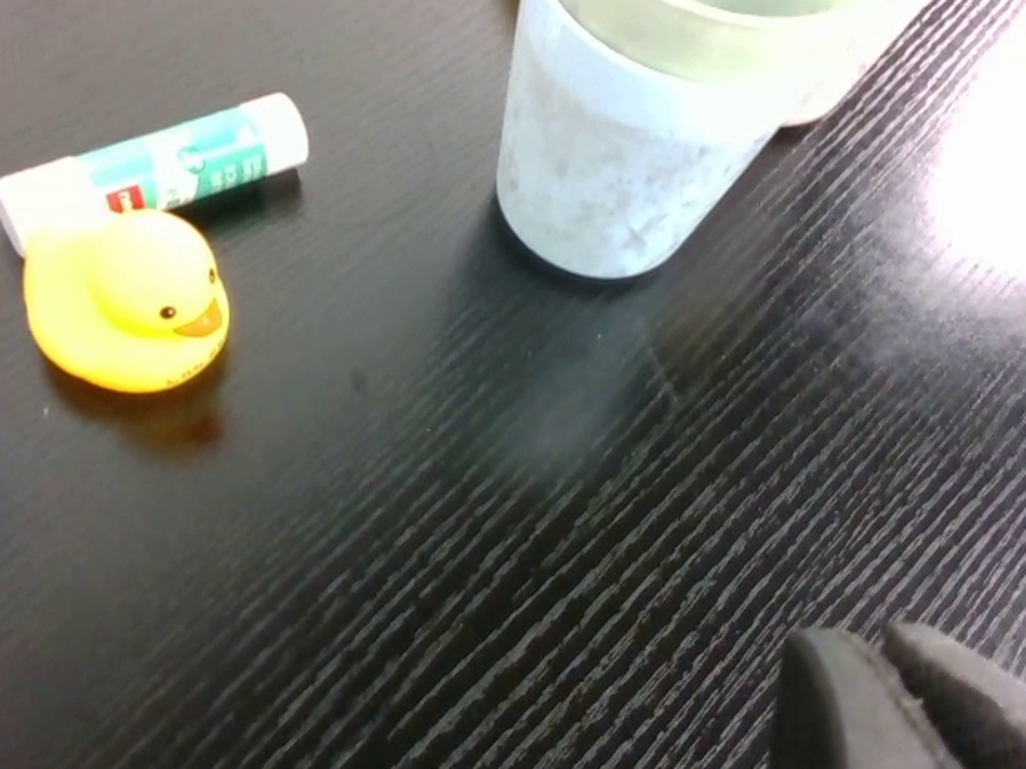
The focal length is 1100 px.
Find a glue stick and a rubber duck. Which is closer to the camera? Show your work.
Glue stick: pixel (208, 155), depth: about 29.7 cm
Rubber duck: pixel (126, 304), depth: about 25.0 cm
Compare the depths: 25.0 < 29.7
Answer: rubber duck
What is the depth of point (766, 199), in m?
0.35
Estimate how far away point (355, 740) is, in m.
0.09
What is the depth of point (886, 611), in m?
0.28
